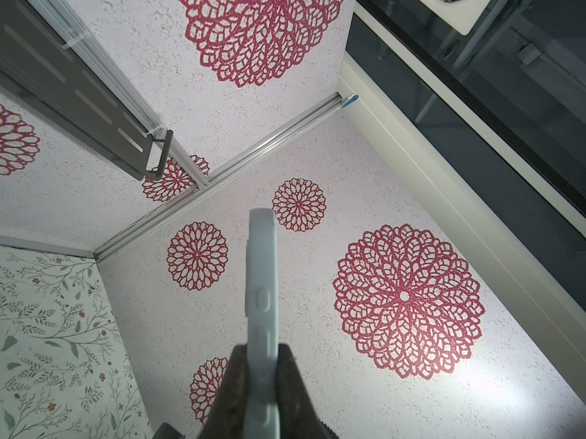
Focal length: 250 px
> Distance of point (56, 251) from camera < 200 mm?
nope
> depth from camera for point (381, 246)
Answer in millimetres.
Around 768 mm.
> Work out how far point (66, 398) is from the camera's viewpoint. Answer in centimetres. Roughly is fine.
About 43 cm from the camera.
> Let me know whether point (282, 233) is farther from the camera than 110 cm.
nope
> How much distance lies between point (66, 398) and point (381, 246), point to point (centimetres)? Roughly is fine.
That's roughly 82 cm.
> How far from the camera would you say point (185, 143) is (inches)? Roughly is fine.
I'd say 24 in.
